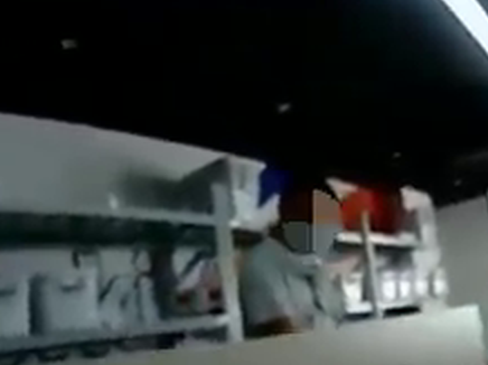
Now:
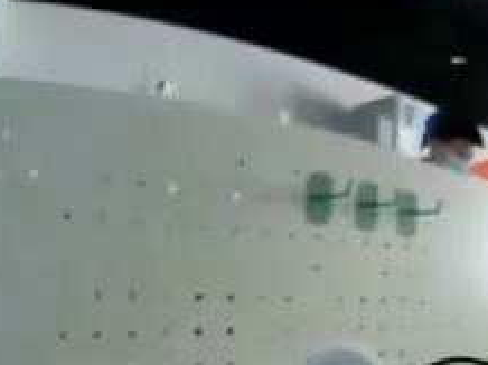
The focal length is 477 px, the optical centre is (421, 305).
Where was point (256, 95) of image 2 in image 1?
[80, 179]
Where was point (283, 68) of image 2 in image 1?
[106, 145]
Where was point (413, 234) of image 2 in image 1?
out of view
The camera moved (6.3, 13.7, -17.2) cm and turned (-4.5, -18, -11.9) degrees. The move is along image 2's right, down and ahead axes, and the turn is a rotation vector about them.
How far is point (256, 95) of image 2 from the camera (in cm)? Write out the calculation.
Match in image 1: (80, 179)
Lens distortion: too large to triangulate
Depth ≈ 274.2 cm
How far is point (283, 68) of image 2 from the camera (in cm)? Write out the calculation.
Match in image 1: (106, 145)
Lens distortion: too large to triangulate
Depth ≈ 284.4 cm
